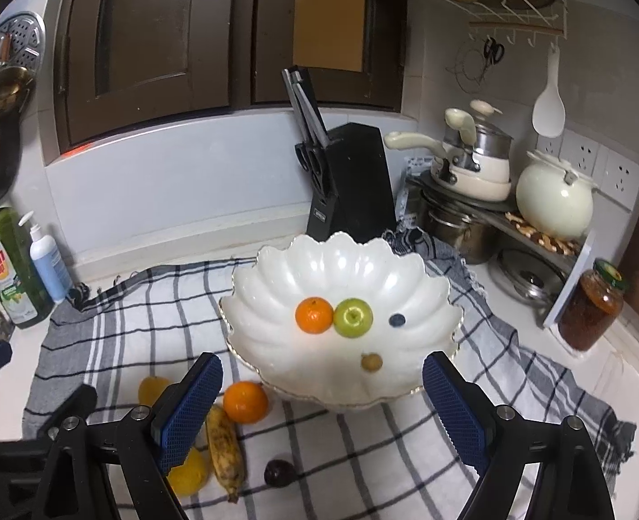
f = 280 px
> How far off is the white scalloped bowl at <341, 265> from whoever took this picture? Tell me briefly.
Its depth is about 16.9 inches.
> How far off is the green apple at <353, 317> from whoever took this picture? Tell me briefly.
Its depth is about 12.7 inches.
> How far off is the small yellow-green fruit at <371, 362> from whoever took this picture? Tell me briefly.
Its depth is about 11.9 inches.
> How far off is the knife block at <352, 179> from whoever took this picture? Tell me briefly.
Its depth is about 17.5 inches.
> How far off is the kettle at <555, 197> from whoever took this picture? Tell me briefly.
Its depth is about 12.6 inches.
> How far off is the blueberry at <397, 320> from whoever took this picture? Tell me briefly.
Its depth is about 14.0 inches.
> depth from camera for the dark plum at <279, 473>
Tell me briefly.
7.4 inches, roughly.
